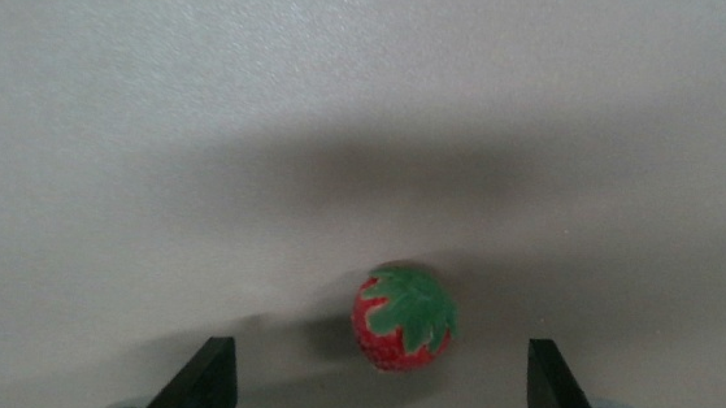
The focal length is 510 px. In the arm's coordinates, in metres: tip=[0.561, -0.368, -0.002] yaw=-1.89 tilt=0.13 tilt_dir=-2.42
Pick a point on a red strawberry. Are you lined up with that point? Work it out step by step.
Red strawberry: at (403, 311)
Going straight down, the gripper lands at: (382, 350)
Offset right in the image ~ 0.005 m
Offset up in the image ~ 0.022 m
Image right, in the arm's axes = (cos(yaw), sin(yaw)) = (cos(-1.89), sin(-1.89)) = (-0.314, -0.949)
Image up, in the arm's axes = (-sin(yaw), cos(yaw)) = (0.949, -0.314)
Move = offset right * image right + offset up * image up = 0.005 * (-0.314, -0.949) + 0.022 * (0.949, -0.314) = (0.019, -0.012) m
Goal = tip + move = (0.561, -0.368) + (0.019, -0.012) = (0.580, -0.380) m
Length of the move = sqrt(0.019**2 + (-0.012)**2) = 0.022 m
Lined up (within 0.02 m)? 0.022 >= 0.02, so no
